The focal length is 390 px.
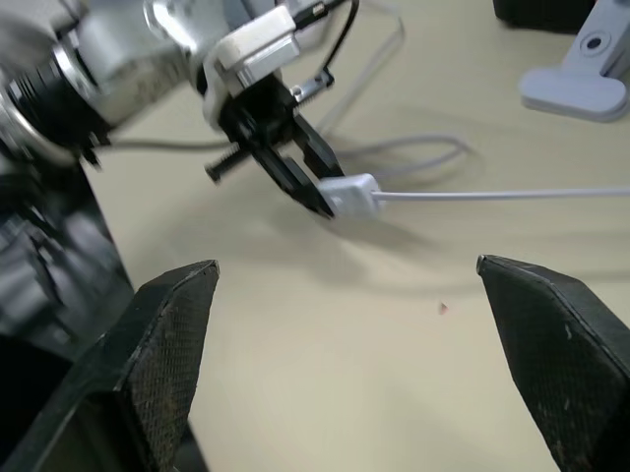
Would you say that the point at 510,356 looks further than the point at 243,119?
No

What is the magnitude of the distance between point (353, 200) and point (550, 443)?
0.17 m

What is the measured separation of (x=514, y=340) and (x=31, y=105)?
0.984ft

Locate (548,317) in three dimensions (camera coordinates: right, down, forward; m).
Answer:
(0.045, 0.015, 0.072)

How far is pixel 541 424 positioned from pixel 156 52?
10.18 inches

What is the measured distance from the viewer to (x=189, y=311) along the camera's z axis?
0.08m

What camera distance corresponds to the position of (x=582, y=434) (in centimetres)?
6.4

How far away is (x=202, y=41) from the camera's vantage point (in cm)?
23.4

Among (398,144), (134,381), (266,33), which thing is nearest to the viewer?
(134,381)

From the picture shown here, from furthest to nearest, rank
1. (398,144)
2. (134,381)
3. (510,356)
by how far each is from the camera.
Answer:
(398,144), (510,356), (134,381)

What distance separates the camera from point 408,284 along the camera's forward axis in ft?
0.78

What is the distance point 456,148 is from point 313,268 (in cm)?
14.1

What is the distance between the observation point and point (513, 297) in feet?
0.28

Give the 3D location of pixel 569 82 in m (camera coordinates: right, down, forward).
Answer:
(0.186, -0.110, 0.274)

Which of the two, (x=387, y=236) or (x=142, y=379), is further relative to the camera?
(x=387, y=236)

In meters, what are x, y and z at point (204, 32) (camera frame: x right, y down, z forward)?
(-0.064, -0.124, 0.235)

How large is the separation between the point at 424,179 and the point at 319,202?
8.7 centimetres

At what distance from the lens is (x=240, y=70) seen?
213mm

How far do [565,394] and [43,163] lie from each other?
31.9 cm

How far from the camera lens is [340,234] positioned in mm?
286

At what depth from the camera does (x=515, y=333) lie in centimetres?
8.4

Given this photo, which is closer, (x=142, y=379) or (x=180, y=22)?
(x=142, y=379)

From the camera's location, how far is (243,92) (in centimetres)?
25.3
